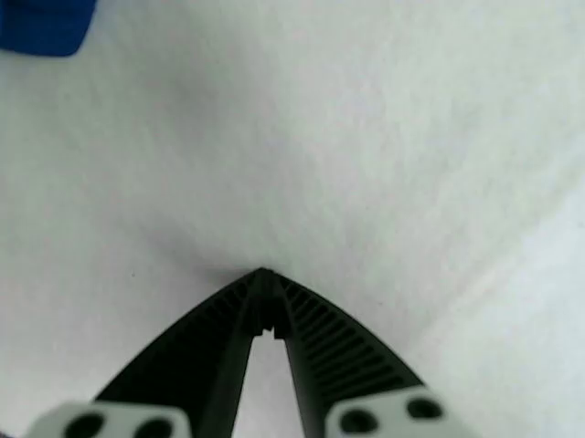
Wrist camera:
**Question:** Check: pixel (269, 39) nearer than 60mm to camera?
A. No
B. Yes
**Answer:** A

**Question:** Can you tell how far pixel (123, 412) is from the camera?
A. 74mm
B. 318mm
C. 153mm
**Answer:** A

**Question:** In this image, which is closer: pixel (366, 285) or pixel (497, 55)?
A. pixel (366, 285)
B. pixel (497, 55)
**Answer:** B

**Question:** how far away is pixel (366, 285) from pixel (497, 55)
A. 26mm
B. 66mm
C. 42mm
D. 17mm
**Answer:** B

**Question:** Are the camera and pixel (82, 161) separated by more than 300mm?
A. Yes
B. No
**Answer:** B

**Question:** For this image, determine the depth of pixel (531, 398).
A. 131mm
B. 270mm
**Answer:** A

